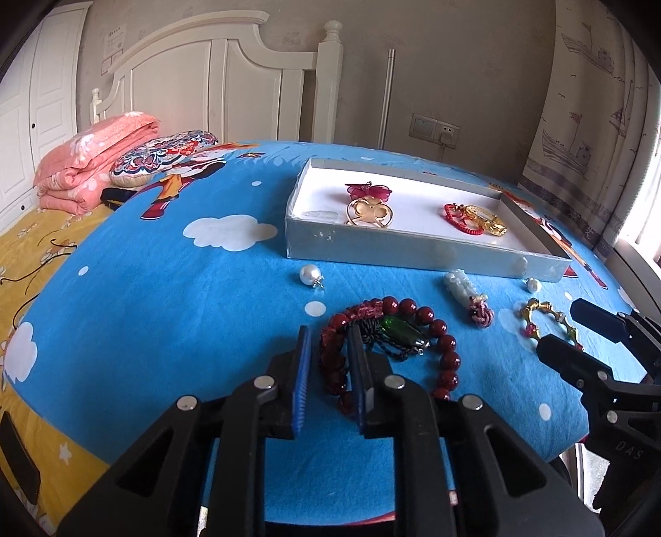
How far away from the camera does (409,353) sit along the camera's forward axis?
0.421 ft

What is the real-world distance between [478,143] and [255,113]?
81.7 cm

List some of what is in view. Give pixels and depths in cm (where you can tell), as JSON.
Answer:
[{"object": "folded pink quilt", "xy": [95, 165]}, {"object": "patterned pillow", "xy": [165, 154], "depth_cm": 52.2}, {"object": "green stone charm", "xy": [402, 332], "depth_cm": 13.2}, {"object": "gold bamboo-style bangle", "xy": [548, 320]}, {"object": "grey tray", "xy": [413, 248], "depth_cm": 17.6}, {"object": "dark red bead bracelet", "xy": [448, 355]}]

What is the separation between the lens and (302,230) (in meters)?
0.170

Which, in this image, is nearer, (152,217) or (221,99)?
(152,217)

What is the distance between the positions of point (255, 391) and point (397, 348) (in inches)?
3.28

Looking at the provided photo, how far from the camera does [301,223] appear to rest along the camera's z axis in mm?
167

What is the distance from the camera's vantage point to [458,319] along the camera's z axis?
15.3 cm

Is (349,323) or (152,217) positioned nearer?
(349,323)

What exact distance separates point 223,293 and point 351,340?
0.298 feet

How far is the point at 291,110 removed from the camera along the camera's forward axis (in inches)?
29.77

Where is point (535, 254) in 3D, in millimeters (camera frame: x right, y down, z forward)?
(186, -16, 175)

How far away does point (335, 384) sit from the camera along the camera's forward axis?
10.8cm

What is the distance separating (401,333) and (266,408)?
0.086 m

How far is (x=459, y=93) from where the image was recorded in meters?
0.627

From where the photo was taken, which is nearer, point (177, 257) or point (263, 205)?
point (177, 257)

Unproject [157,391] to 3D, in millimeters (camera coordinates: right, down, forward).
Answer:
(-86, 60, 96)

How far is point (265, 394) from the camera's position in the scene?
0.072 m
